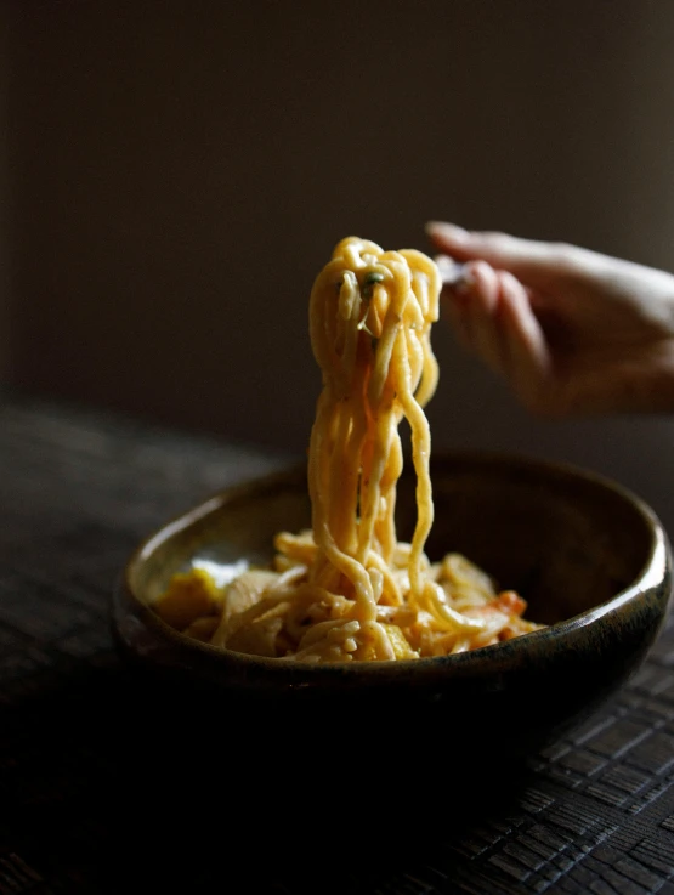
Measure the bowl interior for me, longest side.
It measures roughly 17.5 centimetres.
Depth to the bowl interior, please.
Maybe 50.0 centimetres.
